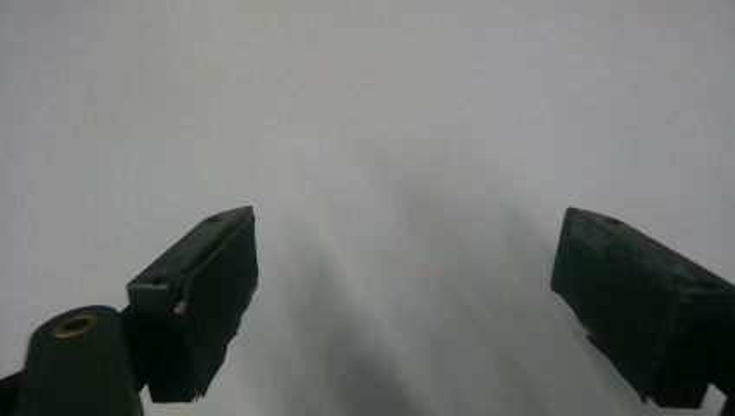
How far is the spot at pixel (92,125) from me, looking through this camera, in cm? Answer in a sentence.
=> The spot at pixel (92,125) appears at a camera distance of 18.6 cm.
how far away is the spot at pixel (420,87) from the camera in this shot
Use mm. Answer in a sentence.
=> From the lens, the spot at pixel (420,87) is about 184 mm away.
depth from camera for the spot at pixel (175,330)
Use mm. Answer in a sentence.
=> The spot at pixel (175,330) is at a depth of 63 mm.
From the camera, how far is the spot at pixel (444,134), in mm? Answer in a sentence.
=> The distance between the lens and the spot at pixel (444,134) is 169 mm.
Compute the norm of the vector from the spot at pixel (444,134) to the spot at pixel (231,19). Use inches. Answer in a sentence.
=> The straight-line distance between the spot at pixel (444,134) and the spot at pixel (231,19) is 5.8 in.
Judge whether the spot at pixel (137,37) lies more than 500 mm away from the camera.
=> no
